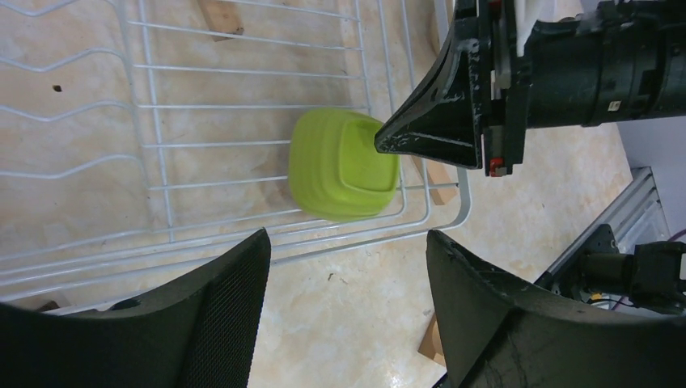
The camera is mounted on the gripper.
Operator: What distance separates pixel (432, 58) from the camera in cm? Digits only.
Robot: 43
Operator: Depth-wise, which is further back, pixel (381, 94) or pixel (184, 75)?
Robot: pixel (381, 94)
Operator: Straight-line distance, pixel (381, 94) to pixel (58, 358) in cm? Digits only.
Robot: 37
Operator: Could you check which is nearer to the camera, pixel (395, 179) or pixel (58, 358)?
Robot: pixel (58, 358)
